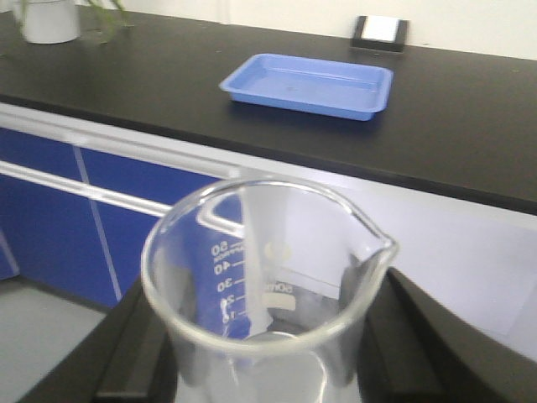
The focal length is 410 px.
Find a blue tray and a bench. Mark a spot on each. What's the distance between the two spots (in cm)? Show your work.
Blue tray: pixel (310, 86), depth ≈ 92.9 cm
Bench: pixel (470, 110), depth ≈ 84.8 cm
Difference across the image ≈ 32.4 cm
Depth difference = 92.9 - 84.8 = 8.1 cm
Straight-line distance = sqrt(difference across the image^2 + depth difference^2) = sqrt(32.4^2 + 8.1^2) = 33.4 cm
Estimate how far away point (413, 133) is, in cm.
75.7
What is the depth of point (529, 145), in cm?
73.1
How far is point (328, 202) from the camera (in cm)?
11.5
